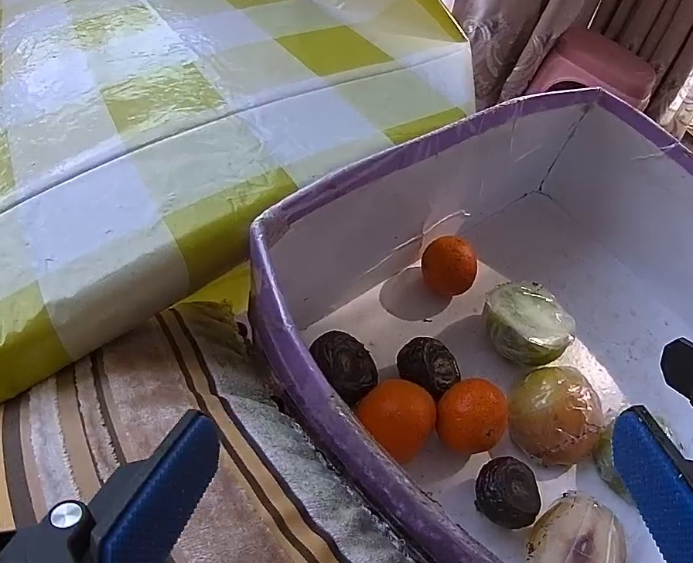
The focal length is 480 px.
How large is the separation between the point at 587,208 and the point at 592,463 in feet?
0.717

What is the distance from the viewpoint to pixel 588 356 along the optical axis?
11.68 inches

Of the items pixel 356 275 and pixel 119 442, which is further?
pixel 356 275

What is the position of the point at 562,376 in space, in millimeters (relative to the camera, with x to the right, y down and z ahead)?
(124, 56, 253)

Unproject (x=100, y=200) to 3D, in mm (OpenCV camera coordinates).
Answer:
(-104, -33, 179)

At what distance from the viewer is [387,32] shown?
0.293m

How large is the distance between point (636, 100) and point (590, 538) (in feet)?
3.608

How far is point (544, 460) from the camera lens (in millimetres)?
241

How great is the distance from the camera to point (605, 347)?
0.996 feet

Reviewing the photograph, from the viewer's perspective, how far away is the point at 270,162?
20.4 cm

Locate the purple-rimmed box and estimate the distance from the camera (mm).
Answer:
[320, 390], 140 mm

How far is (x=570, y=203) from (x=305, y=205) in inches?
11.18

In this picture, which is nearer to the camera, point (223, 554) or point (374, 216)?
point (223, 554)

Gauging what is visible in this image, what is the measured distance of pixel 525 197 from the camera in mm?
384

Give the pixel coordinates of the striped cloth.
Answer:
[227,550]

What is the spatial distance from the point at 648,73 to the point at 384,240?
116.1 centimetres

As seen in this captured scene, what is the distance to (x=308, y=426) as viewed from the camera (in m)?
0.168

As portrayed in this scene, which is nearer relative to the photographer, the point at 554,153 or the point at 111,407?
the point at 111,407

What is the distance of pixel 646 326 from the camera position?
12.57 inches
